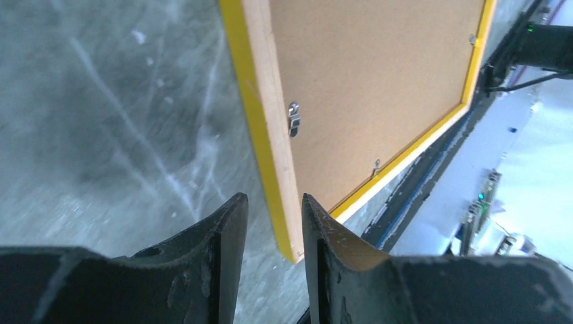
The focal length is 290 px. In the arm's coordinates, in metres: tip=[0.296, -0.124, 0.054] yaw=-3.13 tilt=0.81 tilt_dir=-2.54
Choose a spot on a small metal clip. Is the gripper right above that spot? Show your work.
Small metal clip: pixel (293, 108)
Where the gripper would land: (226, 165)
Error right in the image ≈ 0.044 m
Error up in the image ≈ 0.030 m
Image right, in the arm's axes = (cos(yaw), sin(yaw)) = (cos(-3.13), sin(-3.13)) = (-1.000, -0.012)
Image up, in the arm's axes = (-sin(yaw), cos(yaw)) = (0.012, -1.000)
Move = error right · image right + error up · image up = 0.044 · (-1.000, -0.012) + 0.030 · (0.012, -1.000) = (-0.044, -0.031) m
Goal = tip + move = (0.296, -0.124) + (-0.044, -0.031) = (0.252, -0.155) m
Length of the move = √((-0.044)² + (-0.031)²) = 0.054 m
Lined up (within 0.02 m)? 0.054 ≥ 0.02, so no
